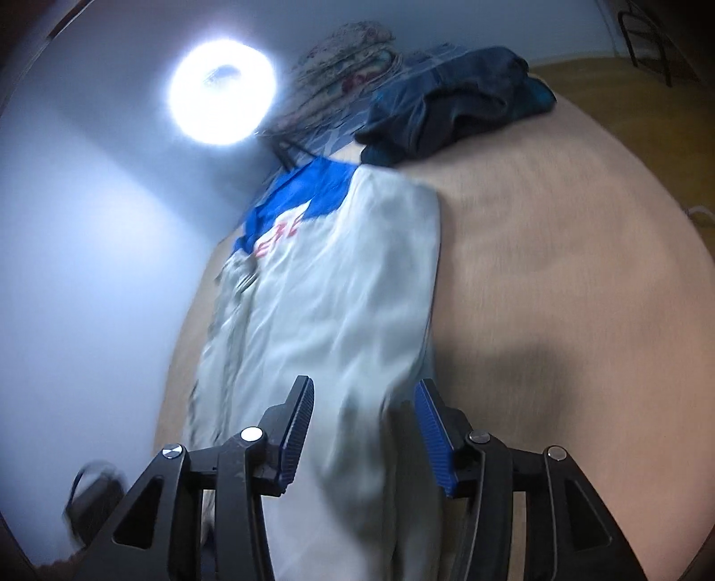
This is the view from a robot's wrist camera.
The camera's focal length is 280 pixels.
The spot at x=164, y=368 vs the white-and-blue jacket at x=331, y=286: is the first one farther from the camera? Yes.
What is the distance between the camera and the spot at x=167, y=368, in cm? 61.9 centimeters, roughly.
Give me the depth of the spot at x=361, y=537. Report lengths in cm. Roughly 14.3 centimeters from the viewpoint.
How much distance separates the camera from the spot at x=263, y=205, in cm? Maybe 62.1 centimeters.
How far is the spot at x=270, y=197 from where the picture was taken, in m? It's 0.632 meters away.
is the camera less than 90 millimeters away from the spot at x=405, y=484 No.
